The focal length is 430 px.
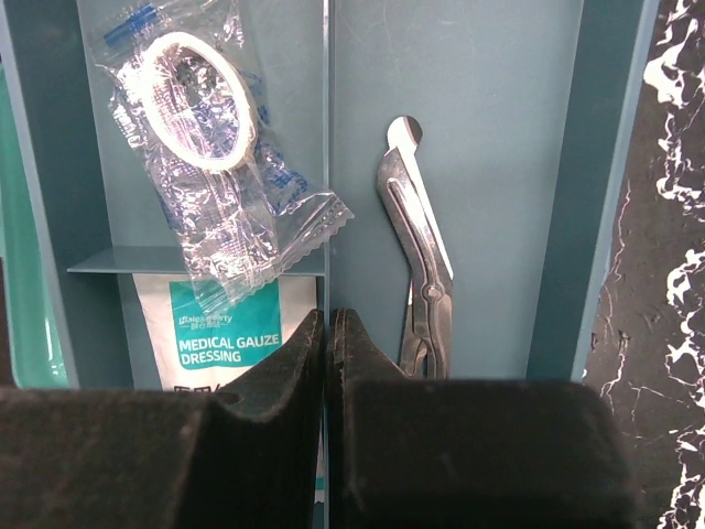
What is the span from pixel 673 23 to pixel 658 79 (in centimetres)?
3.7

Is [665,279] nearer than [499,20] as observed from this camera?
No

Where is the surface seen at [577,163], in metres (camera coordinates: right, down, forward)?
(0.065, -0.030, 0.125)

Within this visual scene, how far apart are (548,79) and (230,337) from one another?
0.128m

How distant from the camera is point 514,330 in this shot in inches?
6.12

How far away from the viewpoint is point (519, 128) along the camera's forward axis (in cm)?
13.2

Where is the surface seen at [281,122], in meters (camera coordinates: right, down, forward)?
(-0.021, -0.043, 0.129)

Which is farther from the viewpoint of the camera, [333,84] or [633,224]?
[633,224]

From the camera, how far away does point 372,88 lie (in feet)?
0.420

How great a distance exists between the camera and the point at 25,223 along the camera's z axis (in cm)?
28.0

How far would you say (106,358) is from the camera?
138mm

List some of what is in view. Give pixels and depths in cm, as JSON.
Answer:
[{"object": "gauze dressing pack", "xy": [226, 331], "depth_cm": 14.4}, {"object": "bagged tape roll", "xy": [198, 99], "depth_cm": 11.5}]

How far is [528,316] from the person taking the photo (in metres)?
0.153

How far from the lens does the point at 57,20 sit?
0.364 ft

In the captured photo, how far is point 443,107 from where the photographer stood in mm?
130

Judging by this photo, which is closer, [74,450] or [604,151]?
[74,450]

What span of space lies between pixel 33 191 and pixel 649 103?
14.40 inches

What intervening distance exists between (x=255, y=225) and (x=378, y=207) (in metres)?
0.041
